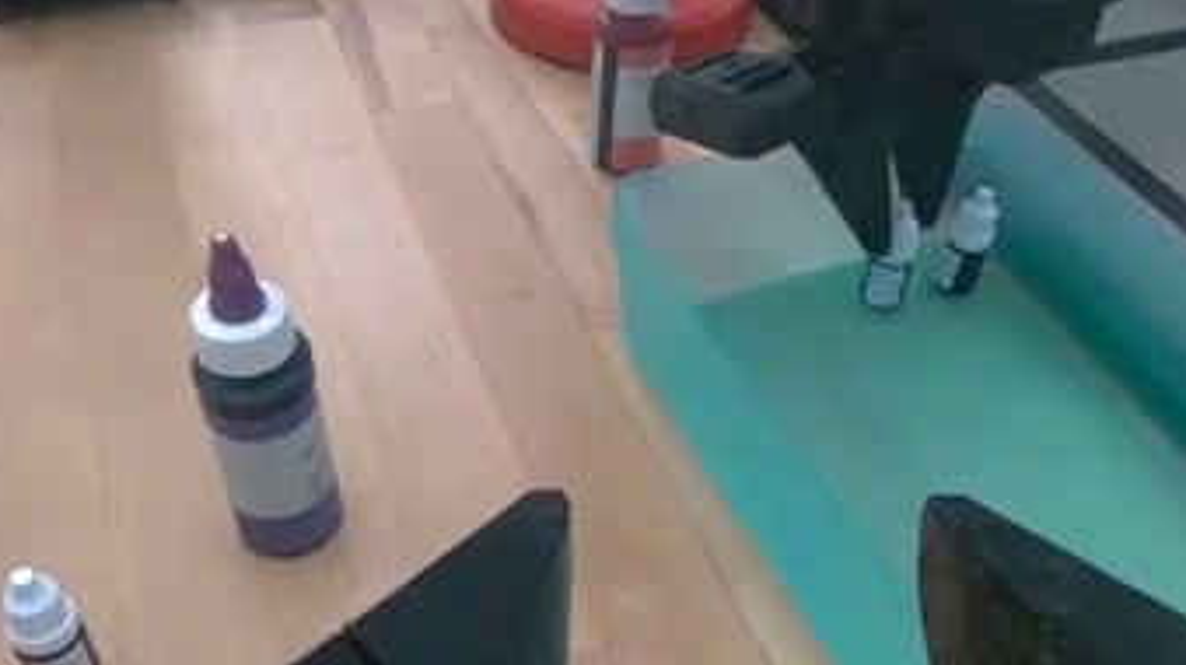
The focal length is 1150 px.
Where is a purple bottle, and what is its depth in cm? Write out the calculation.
Location: (253, 351)
Endpoints: (203, 407), (313, 384)
Apparent span = sqrt((313 - 203)^2 + (407 - 384)^2) = 112 px
Real span: about 3.1 cm
Distance from the camera = focal length * real span / apparent span = 1150 * 3.1 / 112 = 31.8 cm
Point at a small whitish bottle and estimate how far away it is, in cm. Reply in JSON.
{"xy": [54, 649], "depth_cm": 31.7}
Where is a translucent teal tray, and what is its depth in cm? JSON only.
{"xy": [1103, 393], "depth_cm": 45.2}
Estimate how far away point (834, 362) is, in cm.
45.8
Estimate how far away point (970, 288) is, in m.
0.491
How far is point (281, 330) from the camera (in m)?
0.321
